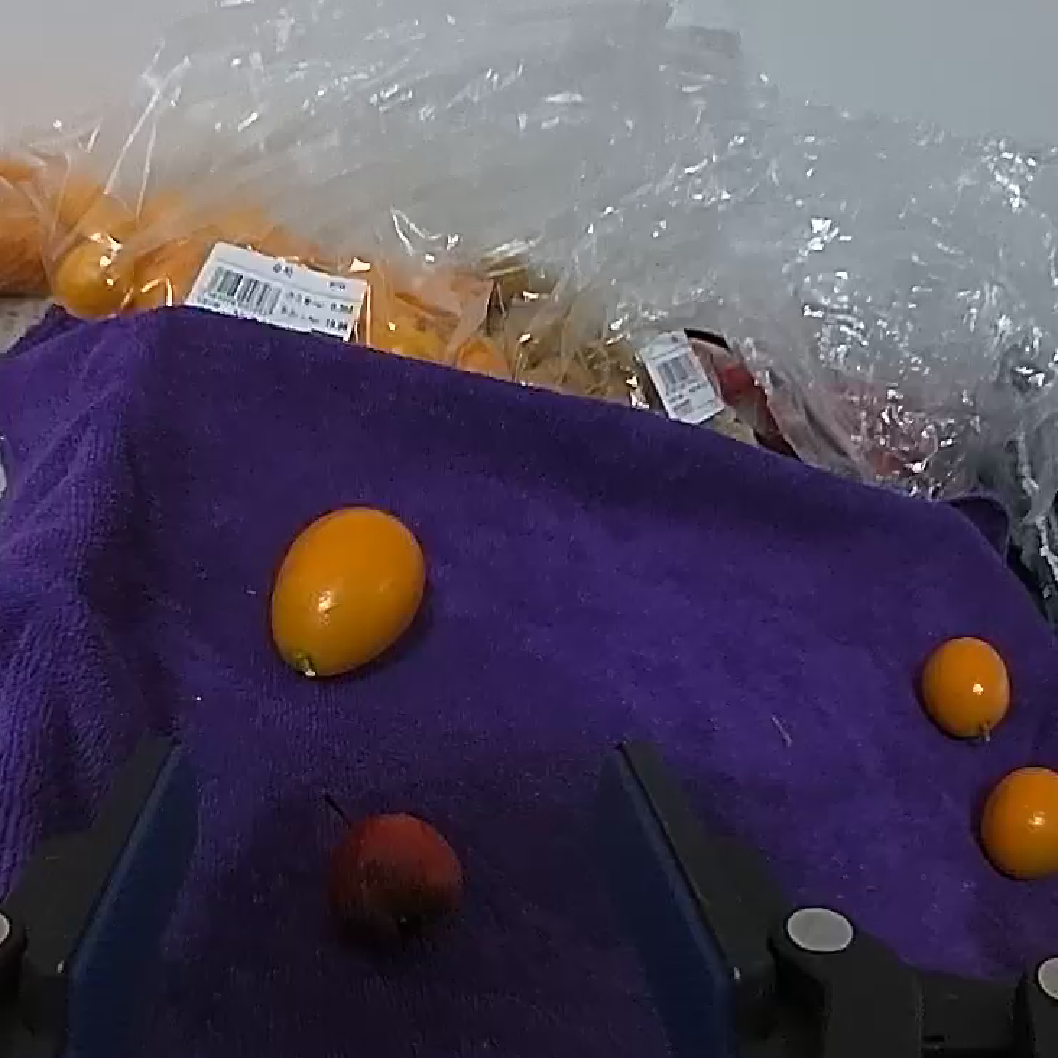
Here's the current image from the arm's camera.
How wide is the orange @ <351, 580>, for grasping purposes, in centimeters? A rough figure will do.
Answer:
Roughly 3 cm
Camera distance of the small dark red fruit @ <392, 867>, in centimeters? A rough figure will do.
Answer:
Roughly 15 cm
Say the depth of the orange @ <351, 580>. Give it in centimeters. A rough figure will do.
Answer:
Roughly 19 cm
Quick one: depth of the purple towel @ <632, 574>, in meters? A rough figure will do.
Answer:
Roughly 0.27 m
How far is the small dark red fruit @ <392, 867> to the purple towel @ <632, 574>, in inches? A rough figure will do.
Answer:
Roughly 6 in
